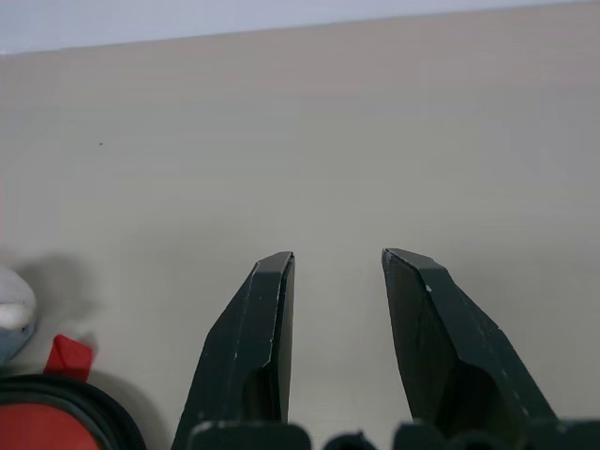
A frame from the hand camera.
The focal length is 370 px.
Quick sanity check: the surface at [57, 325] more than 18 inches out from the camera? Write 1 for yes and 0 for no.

0

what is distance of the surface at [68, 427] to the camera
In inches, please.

6.3 inches

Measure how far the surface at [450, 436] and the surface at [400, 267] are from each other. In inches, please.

1.3 inches

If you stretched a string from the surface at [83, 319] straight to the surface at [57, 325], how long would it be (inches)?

0.6 inches

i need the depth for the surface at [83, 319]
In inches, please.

7.9 inches

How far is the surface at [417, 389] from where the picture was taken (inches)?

2.9 inches

